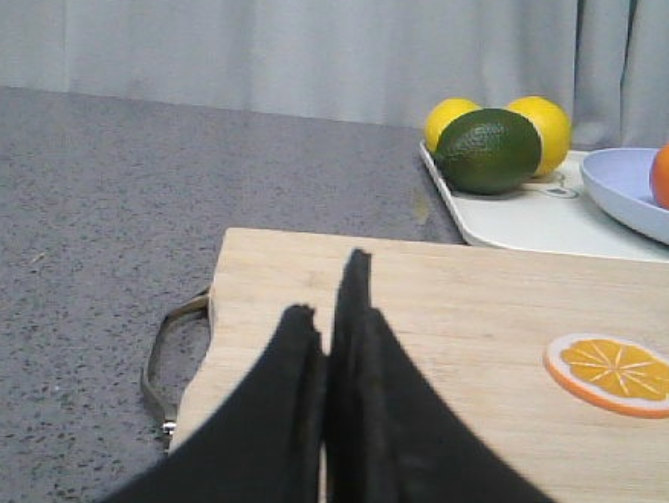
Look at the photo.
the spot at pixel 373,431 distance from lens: 8.5 centimetres
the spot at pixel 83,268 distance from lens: 38.9 centimetres
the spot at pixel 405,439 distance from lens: 8.1 centimetres
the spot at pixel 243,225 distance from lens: 47.0 centimetres
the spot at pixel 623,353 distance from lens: 32.6 centimetres
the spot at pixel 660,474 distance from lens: 25.8 centimetres
